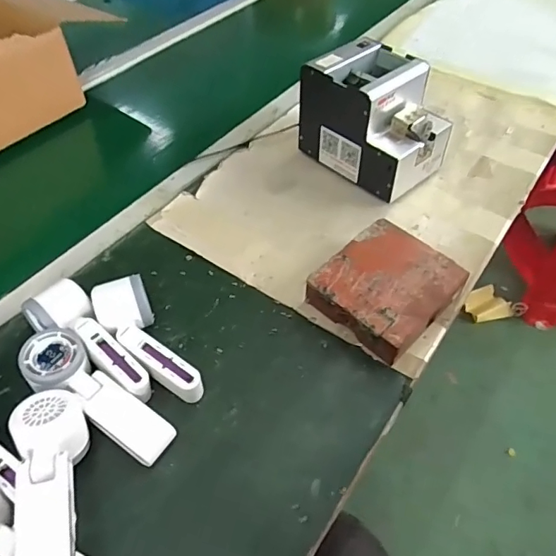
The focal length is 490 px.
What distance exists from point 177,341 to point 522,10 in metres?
1.06

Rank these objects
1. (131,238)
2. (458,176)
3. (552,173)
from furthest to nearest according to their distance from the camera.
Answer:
(552,173) → (458,176) → (131,238)

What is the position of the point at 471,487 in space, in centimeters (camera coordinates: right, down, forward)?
(44.6, 48.2, 113.5)

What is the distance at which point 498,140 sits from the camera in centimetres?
78.6

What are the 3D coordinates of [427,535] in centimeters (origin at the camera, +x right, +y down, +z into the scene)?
(33.4, 57.5, 109.8)

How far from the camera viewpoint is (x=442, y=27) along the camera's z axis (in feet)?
3.41

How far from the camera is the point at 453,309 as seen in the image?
1.892 feet

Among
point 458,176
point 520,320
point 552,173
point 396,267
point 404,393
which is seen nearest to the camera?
point 404,393

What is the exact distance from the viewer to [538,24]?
1047mm

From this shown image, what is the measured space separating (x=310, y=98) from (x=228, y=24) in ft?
3.01

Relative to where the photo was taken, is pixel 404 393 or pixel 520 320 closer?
pixel 404 393

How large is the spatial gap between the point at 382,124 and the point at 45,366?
1.642 feet

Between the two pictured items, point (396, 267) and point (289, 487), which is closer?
point (289, 487)

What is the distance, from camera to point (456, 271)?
0.56m

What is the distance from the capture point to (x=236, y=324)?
1.877ft

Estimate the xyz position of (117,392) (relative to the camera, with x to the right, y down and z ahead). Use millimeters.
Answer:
(-158, 113, 486)

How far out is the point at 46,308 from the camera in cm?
52.1

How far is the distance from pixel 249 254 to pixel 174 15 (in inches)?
37.72

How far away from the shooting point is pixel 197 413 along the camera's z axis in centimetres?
49.9

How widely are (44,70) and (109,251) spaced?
0.34m

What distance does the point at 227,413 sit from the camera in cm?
49.9

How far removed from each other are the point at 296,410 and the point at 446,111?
60.1cm

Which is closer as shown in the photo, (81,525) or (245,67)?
(81,525)
